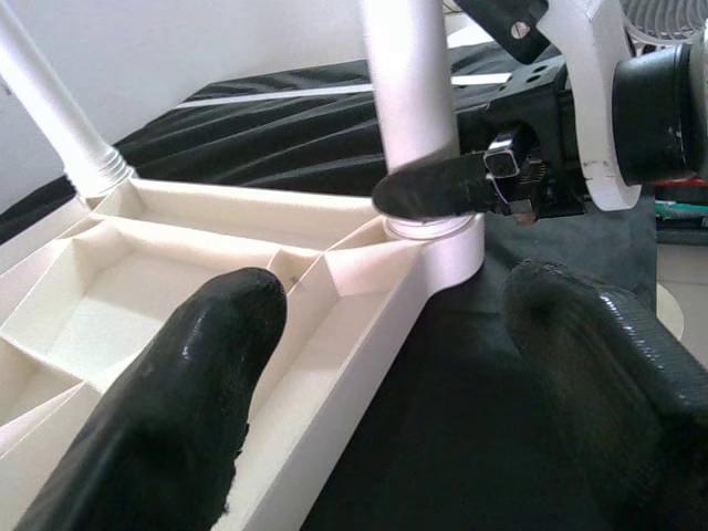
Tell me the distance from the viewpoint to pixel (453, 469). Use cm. 17.6 centimetres, roughly.
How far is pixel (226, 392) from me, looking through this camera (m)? That's 0.070 metres.
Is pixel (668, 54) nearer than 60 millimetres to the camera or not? No
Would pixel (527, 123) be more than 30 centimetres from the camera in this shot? No
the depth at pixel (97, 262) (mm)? It's about 333 millimetres away.
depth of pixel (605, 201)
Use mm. I'd say 170 millimetres.
